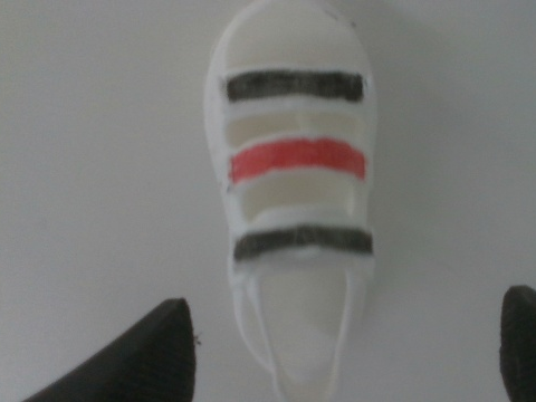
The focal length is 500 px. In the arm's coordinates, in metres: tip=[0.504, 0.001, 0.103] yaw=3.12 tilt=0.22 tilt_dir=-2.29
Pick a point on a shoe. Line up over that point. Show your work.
Shoe: pixel (289, 93)
Going straight down, the gripper lands at: (335, 272)
Error right in the picture: about -0.010 m
Error up in the picture: about 0.054 m
Picture right, in the arm's axes = (cos(yaw), sin(yaw)) = (cos(3.12), sin(3.12)) = (-1.000, 0.022)
Picture up, in the arm's axes = (-sin(yaw), cos(yaw)) = (-0.022, -1.000)
Move = error right * picture right + error up * picture up = -0.010 * (-1.000, 0.022) + 0.054 * (-0.022, -1.000) = (0.009, -0.054) m
Goal = tip + move = (0.504, 0.001) + (0.009, -0.054) = (0.513, -0.053) m
Distance to move = sqrt(0.009^2 + (-0.054)^2) = 0.055 m
Lined up before the move (within 0.02 m)? 0.055 >= 0.02, so no
